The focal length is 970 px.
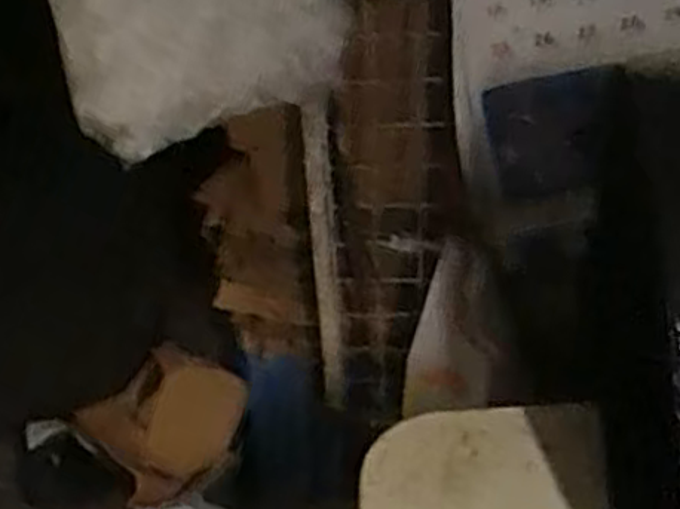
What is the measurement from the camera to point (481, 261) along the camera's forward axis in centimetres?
111.3

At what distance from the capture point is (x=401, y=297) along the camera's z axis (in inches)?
45.92

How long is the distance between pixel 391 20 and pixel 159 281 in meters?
1.489

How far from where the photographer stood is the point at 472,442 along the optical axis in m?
0.772

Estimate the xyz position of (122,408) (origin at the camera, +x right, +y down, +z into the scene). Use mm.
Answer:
(-351, 248, 1582)

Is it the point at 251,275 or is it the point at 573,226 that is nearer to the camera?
the point at 573,226

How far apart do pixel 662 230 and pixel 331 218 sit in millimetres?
359

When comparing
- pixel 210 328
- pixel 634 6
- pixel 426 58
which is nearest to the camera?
pixel 634 6

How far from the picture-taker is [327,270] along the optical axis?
115.5 cm

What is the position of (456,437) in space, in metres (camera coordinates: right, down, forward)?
(0.092, 0.143, 0.780)

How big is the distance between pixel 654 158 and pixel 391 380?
0.430m

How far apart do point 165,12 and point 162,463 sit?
0.880m

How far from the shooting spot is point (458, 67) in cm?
96.8

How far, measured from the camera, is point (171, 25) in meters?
0.787

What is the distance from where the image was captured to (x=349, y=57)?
0.955 m

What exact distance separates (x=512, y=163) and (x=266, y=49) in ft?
1.068

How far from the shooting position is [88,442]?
1491 millimetres

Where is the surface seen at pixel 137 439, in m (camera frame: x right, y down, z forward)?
(-0.314, 0.286, 1.520)

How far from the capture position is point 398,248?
3.758ft

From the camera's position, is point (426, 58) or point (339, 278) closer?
point (426, 58)

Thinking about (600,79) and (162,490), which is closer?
(600,79)

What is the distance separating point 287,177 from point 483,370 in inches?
12.99

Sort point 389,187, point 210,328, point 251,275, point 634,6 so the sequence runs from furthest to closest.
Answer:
point 210,328 → point 251,275 → point 389,187 → point 634,6
